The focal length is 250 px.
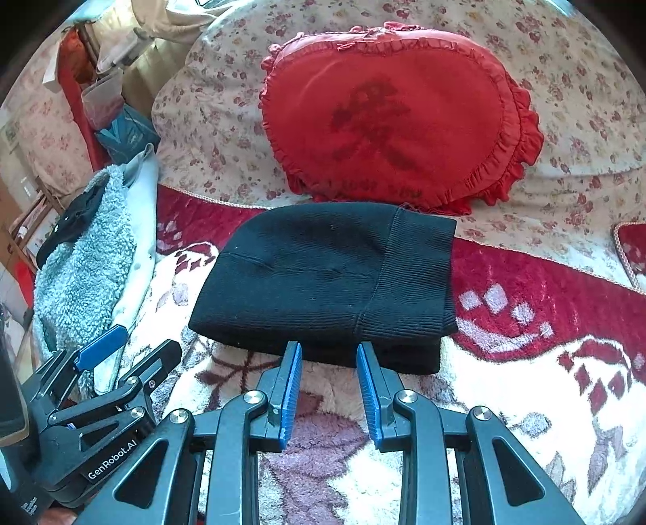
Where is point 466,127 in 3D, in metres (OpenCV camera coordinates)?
(0.174, -0.196, 0.224)

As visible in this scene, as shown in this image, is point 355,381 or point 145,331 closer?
point 355,381

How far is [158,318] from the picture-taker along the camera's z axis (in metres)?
0.282

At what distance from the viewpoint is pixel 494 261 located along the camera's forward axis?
212mm

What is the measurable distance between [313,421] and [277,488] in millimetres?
65

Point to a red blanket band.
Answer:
(545, 291)

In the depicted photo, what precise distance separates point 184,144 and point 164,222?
1.094 ft

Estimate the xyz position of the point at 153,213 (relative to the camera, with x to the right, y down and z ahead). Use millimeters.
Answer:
(-339, -145, 394)

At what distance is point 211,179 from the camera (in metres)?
0.517

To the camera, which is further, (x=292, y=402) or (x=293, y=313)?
(x=293, y=313)

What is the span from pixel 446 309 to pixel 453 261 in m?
0.099

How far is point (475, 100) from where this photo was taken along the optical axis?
0.648ft

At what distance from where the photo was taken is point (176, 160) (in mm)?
534

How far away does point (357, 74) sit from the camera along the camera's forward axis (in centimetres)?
22.7

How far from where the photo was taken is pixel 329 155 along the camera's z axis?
12.32 inches

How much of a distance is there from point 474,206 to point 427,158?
0.126m

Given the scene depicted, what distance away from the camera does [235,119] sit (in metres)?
0.446

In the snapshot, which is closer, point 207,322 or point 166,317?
point 207,322
